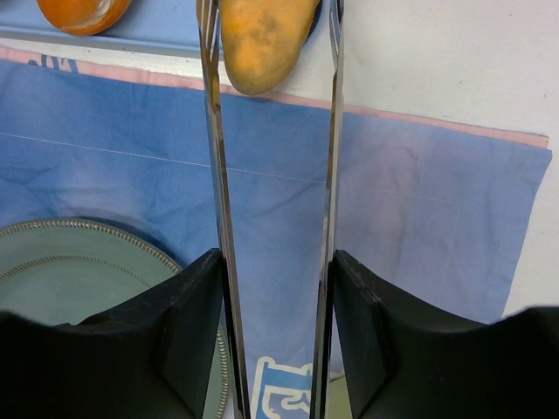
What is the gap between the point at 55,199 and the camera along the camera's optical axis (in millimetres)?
237

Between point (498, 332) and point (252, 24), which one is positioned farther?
point (252, 24)

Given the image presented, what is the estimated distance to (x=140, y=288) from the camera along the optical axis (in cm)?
24.2

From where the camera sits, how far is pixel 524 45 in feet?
0.737

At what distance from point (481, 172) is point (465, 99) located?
0.169ft

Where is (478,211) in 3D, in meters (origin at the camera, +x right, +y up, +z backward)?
(0.142, -0.003, -0.241)

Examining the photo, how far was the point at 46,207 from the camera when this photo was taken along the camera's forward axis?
0.238 metres

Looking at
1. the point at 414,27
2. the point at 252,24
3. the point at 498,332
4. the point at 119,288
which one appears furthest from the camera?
the point at 119,288

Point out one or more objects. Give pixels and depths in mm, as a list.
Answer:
- bread (263, 39): 183 mm

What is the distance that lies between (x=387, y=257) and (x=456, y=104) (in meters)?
0.114

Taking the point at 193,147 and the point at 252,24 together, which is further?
the point at 193,147

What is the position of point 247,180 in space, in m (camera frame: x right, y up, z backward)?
(-0.020, 0.019, -0.236)

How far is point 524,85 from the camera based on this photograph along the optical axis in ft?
0.750

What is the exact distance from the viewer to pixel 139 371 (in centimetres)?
6.2

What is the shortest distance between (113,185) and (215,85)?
0.318ft

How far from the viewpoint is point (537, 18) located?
222 mm

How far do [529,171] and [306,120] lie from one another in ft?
0.525

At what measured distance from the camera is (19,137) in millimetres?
231
